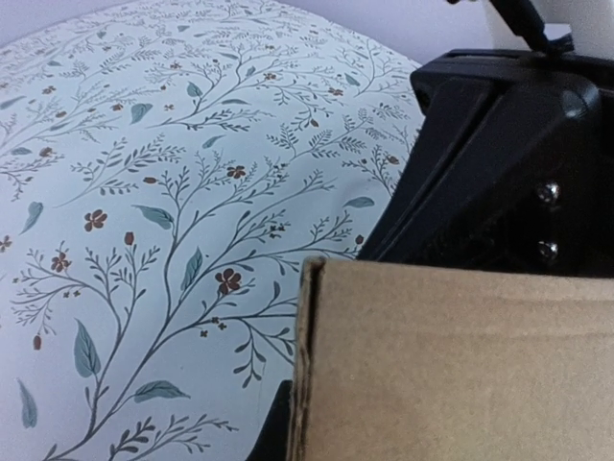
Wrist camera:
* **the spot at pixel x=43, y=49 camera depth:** 11.7 in.
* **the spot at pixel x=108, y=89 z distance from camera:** 10.3 in.
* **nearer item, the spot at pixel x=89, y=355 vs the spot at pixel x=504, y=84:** The spot at pixel x=504, y=84.
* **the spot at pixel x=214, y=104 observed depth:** 11.0 in.
